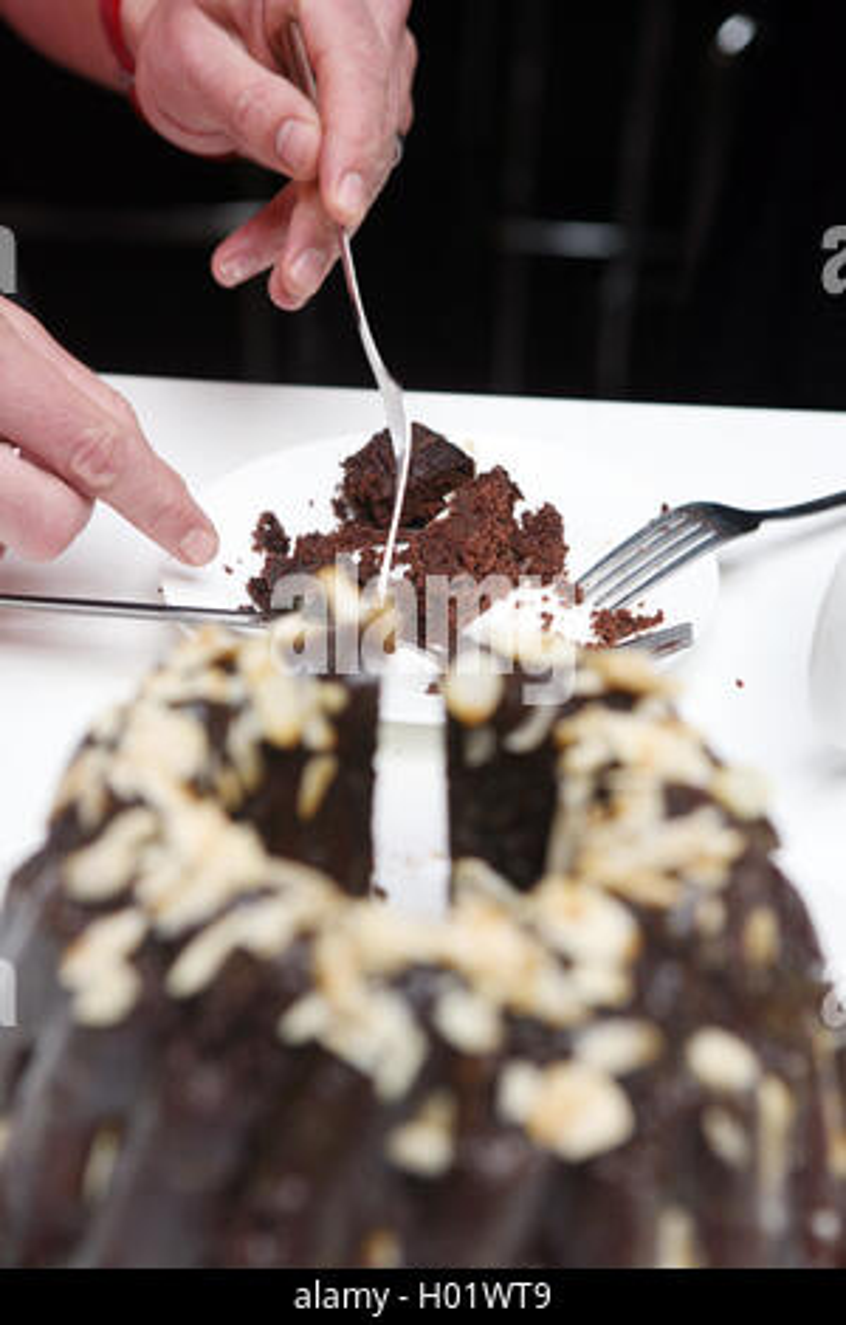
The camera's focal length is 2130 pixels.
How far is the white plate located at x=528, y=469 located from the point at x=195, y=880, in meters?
0.353 meters.
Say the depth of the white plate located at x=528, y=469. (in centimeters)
77.5 centimeters.
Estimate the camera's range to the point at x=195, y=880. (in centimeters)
45.4 centimeters.
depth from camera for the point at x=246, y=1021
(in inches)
17.5 inches.
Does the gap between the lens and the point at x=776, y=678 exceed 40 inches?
No.
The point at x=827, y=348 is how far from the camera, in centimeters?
100.3 centimeters.
